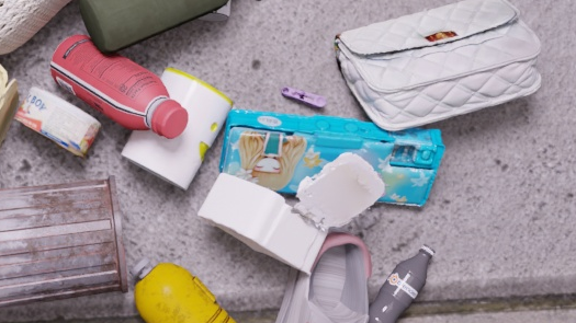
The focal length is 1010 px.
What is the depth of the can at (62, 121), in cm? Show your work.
Edges: (21, 99), (94, 141)
True size ≈ 8.8 cm
Apparent size = √((94 - 21)² + (141 - 99)²) = 84 px
Distance from the camera = focal length · true size / apparent size = 1010 · 8.8 / 84 = 105.8 cm
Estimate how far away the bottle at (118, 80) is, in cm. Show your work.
Edges: (55, 50), (184, 128)
True size ≈ 15.4 cm
Apparent size = √((184 - 55)² + (128 - 50)²) = 151 px
Distance from the camera = focal length · true size / apparent size = 1010 · 15.4 / 151 = 103.0 cm
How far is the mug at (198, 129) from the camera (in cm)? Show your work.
Edges: (202, 80), (153, 173)
True size ≈ 11.1 cm
Apparent size = √((202 - 153)² + (173 - 80)²) = 105 px
Distance from the camera = focal length · true size / apparent size = 1010 · 11.1 / 105 = 106.8 cm
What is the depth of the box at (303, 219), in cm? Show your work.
Edges: (199, 215), (384, 185)
True size ≈ 18.9 cm
Apparent size = √((384 - 199)² + (215 - 185)²) = 187 px
Distance from the camera = focal length · true size / apparent size = 1010 · 18.9 / 187 = 102.1 cm
